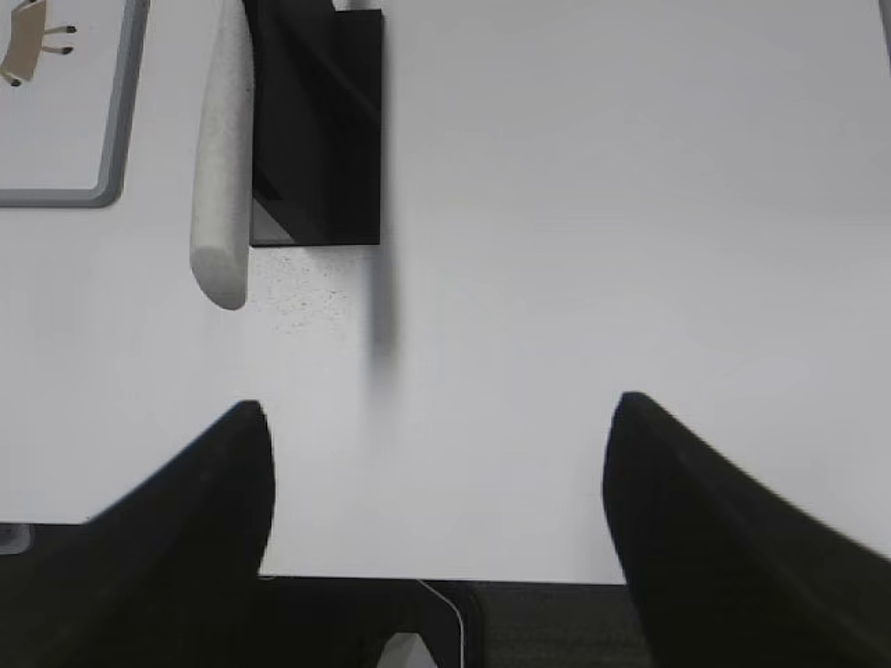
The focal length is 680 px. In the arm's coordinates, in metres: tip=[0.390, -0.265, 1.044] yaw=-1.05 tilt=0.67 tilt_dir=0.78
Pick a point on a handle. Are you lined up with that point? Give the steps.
Handle: at (222, 155)
Spot straight below the gripper: (527, 458)
Offset right in the picture: about -0.104 m
Offset up in the picture: about 0.115 m
Picture right, in the arm's axes = (cos(yaw), sin(yaw)) = (cos(-1.05), sin(-1.05)) = (0.498, -0.867)
Picture up, in the arm's axes = (-sin(yaw), cos(yaw)) = (0.867, 0.498)
Move = offset right * picture right + offset up * picture up = -0.104 * (0.498, -0.867) + 0.115 * (0.867, 0.498) = (0.048, 0.147) m
New position = tip + move = (0.390, -0.265) + (0.048, 0.147) = (0.438, -0.118) m
Length of the move = sqrt(0.048^2 + 0.147^2) = 0.155 m
Lined up (within 0.02 m)? 0.155 >= 0.02, so no
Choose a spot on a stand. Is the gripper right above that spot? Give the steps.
Stand: at (327, 155)
Spot straight below the gripper: (527, 458)
Offset right in the picture: about -0.108 m
Offset up in the picture: about 0.172 m
Picture right, in the arm's axes = (cos(yaw), sin(yaw)) = (cos(-1.05), sin(-1.05)) = (0.498, -0.867)
Picture up, in the arm's axes = (-sin(yaw), cos(yaw)) = (0.867, 0.498)
Move = offset right * picture right + offset up * picture up = -0.108 * (0.498, -0.867) + 0.172 * (0.867, 0.498) = (0.095, 0.179) m
New position = tip + move = (0.390, -0.265) + (0.095, 0.179) = (0.485, -0.086) m
Length of the move = sqrt(0.095^2 + 0.179^2) = 0.203 m
Lined up (within 0.02 m)? 0.203 >= 0.02, so no
